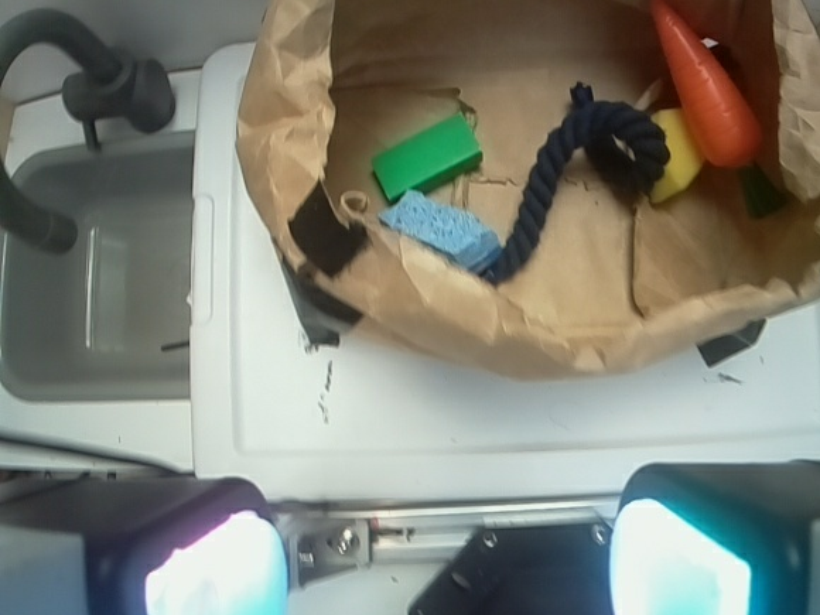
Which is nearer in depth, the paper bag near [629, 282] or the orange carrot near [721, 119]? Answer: Closer: the orange carrot
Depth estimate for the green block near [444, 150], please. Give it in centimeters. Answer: About 26.5cm.
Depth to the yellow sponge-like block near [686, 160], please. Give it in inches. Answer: It's roughly 9.7in from the lens.
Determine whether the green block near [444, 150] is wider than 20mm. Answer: Yes.
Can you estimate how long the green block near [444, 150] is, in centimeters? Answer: Somewhere around 6.0cm.
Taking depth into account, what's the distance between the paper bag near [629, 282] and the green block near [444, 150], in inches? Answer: Roughly 5.2in.
